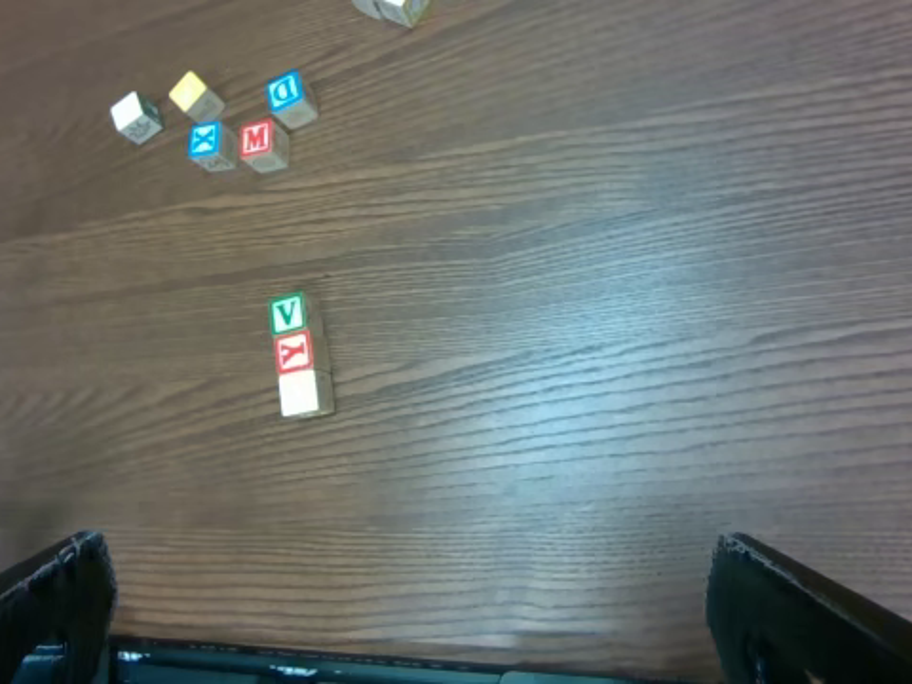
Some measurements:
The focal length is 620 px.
Measured left/right from the fingertips, the plain pale block seen at (303,398) sits 0.078 meters left.
Looking down the gripper's axis, the fingertips are behind the plain pale block seen at (303,398) by 0.322 meters.
